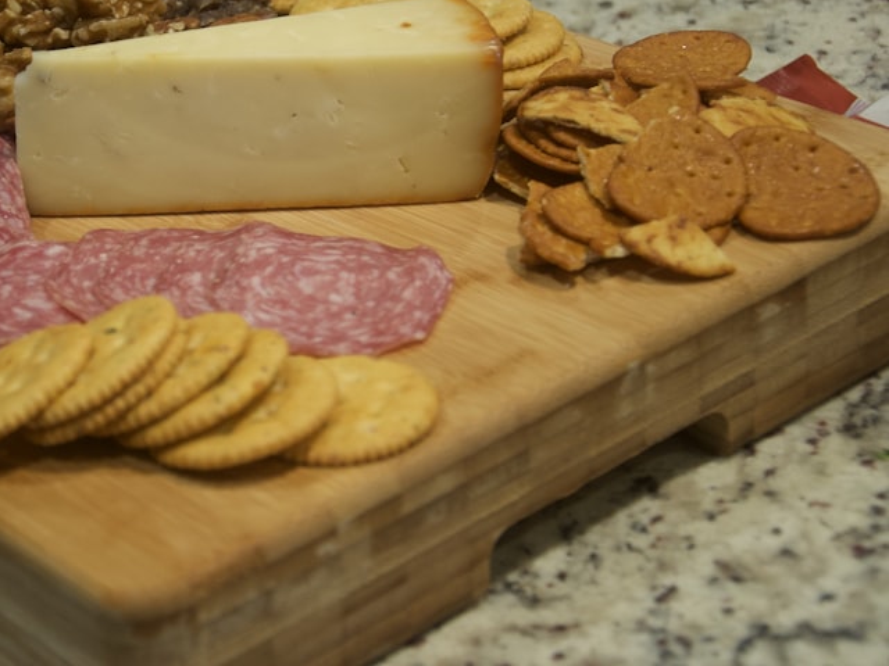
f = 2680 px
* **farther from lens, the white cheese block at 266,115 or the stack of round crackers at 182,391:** The white cheese block.
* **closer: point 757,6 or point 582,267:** Point 582,267.
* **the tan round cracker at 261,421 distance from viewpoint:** 64.9 centimetres.
